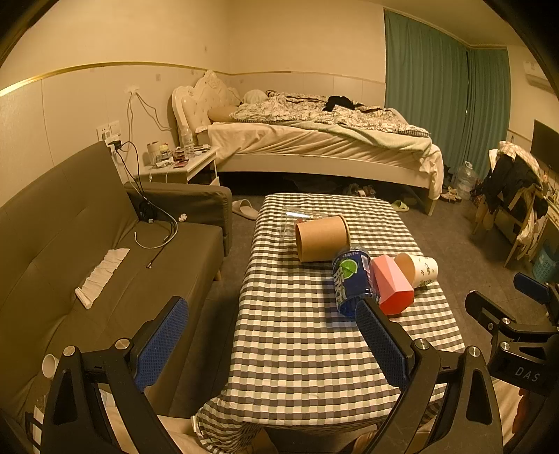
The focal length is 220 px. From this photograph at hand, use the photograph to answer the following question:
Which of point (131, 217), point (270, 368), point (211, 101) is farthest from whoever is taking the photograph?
point (211, 101)

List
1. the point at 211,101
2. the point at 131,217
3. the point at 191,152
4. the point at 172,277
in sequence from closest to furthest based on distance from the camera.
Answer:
the point at 172,277 < the point at 131,217 < the point at 191,152 < the point at 211,101

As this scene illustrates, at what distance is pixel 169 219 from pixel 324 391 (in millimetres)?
918

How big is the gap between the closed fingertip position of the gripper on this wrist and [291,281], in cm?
25.1

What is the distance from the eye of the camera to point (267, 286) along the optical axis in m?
0.368

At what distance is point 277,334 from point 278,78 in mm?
2981

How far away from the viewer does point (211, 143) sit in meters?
1.445

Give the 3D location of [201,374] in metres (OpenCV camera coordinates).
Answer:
(-0.263, 0.510, 0.662)

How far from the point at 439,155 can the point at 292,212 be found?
1.527m

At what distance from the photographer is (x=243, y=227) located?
140.1 centimetres

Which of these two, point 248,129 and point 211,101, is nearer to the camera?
point 248,129

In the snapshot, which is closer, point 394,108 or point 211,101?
point 211,101

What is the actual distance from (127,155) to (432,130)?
12.002 feet

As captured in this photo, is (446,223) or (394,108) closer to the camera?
(446,223)

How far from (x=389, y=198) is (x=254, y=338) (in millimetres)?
1764

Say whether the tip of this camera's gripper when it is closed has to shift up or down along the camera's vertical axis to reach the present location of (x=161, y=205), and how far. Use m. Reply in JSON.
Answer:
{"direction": "up", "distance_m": 0.193}

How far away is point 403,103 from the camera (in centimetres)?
215.0

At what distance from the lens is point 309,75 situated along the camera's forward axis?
7.107ft

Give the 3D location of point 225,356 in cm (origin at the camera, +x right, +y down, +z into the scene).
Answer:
(-17.8, 45.5, 73.2)

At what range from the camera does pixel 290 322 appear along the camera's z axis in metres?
0.311

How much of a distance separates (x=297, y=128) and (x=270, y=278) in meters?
1.298

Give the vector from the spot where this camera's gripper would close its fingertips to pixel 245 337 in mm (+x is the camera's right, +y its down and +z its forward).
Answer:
(-37, 109, 160)

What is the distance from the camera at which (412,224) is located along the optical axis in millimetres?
1406

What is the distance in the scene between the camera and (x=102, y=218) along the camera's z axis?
70.7cm

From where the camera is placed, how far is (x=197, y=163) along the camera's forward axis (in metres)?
1.115

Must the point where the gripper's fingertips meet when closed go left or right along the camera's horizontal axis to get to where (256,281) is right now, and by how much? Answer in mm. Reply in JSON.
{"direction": "left", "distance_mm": 26}

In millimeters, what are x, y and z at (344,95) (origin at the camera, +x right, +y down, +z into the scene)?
(966, -1893, 2252)
